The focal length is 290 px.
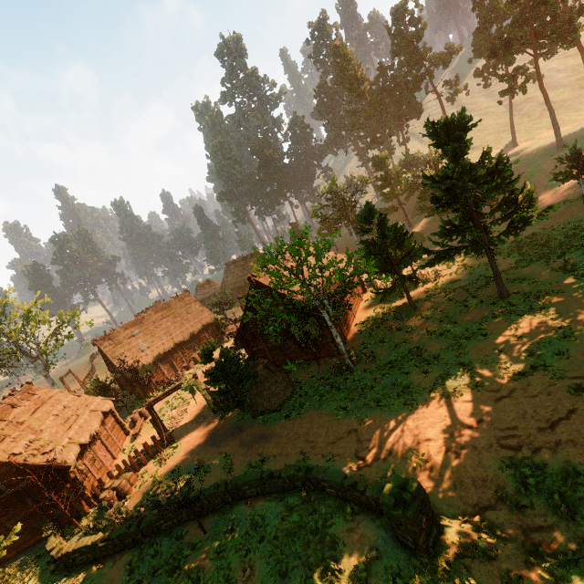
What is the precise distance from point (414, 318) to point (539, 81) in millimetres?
38174

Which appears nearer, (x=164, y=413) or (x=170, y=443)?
(x=170, y=443)

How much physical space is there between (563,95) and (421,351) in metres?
68.6

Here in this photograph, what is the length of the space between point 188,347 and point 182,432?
1587cm

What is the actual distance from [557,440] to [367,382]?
8963 millimetres

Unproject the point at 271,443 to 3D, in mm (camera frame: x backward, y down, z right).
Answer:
(-17047, 8816, -1199)

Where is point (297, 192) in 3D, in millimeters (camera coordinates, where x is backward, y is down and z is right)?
(-75438, -25814, 1297)

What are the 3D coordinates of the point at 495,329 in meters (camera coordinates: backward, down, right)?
(-16.47, 2.14, 11.50)

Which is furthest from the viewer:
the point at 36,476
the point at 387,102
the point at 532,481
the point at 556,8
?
the point at 387,102

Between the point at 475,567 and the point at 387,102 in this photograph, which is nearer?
the point at 475,567

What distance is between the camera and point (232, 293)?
209 ft

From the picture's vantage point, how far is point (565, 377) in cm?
1206

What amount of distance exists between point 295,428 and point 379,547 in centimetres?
800

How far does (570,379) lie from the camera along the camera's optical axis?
39.0 feet

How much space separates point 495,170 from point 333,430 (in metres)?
16.5

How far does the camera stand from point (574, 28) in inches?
1314

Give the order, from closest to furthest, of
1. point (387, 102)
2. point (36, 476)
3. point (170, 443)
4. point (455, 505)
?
1. point (455, 505)
2. point (36, 476)
3. point (170, 443)
4. point (387, 102)

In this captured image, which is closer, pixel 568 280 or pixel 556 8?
pixel 568 280

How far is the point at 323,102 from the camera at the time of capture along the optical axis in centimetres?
6850

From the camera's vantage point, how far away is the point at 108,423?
2384 cm

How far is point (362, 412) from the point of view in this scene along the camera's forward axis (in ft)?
51.8

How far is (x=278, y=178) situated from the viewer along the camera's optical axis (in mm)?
74250

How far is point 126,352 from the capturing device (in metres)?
33.1
